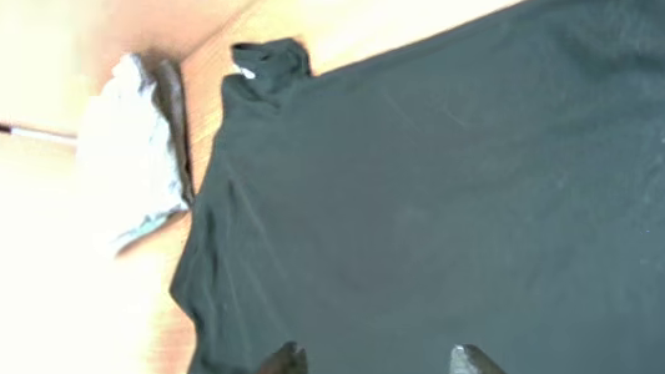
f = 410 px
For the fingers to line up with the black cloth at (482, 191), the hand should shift 3.5 inches right.
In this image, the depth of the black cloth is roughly 13.7 inches.
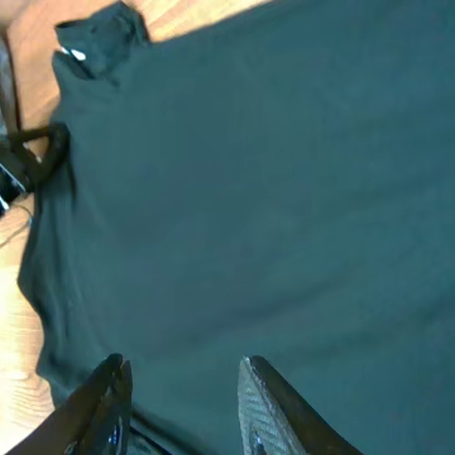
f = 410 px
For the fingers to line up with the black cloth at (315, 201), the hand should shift 3.7 inches right.
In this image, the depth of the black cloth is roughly 11.7 inches.
